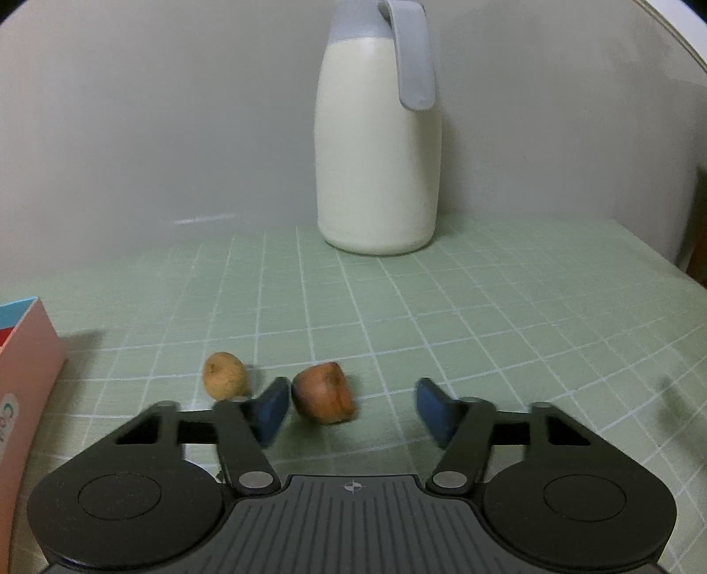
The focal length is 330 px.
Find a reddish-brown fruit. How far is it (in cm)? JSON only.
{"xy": [325, 393], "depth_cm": 14.7}
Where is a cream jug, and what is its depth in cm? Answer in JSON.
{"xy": [378, 146], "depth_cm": 25.9}
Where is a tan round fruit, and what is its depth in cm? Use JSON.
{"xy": [224, 374], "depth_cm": 16.1}
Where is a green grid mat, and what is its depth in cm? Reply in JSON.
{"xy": [508, 309], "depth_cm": 24.6}
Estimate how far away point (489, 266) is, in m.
0.306
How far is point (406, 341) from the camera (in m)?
0.217
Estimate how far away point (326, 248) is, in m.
0.340
